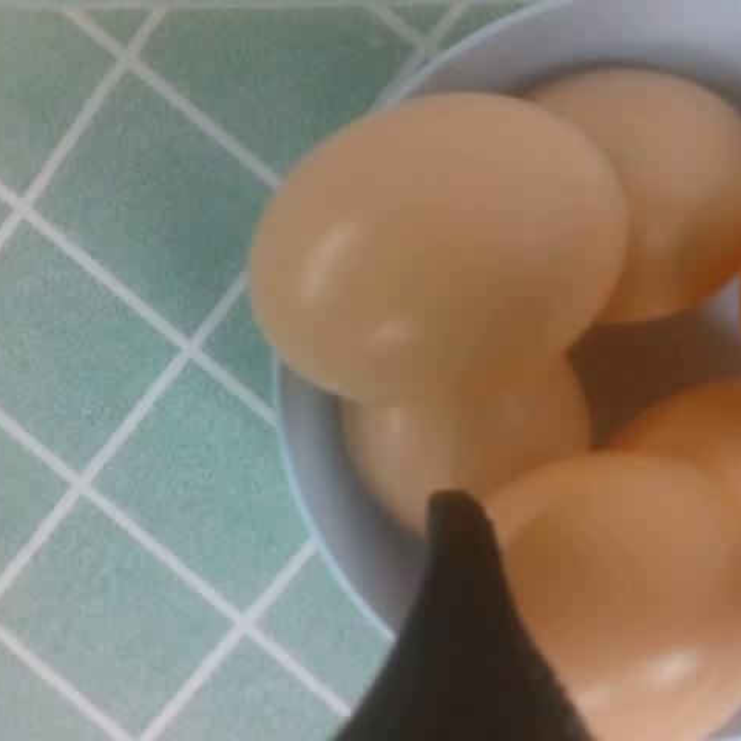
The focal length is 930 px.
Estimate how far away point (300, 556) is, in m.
0.204
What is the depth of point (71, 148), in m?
0.203
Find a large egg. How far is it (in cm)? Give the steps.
Position in the image: (437, 253)
Edges: (250, 272), (626, 219)
Span in the image = sqrt((626 - 250)^2 + (272 - 219)^2) = 380 px
Physical span: about 5.2 cm
Depth = focal length * physical span / span in the image = 930 * 5.2 / 380 = 12.7 cm
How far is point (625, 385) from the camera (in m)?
0.185
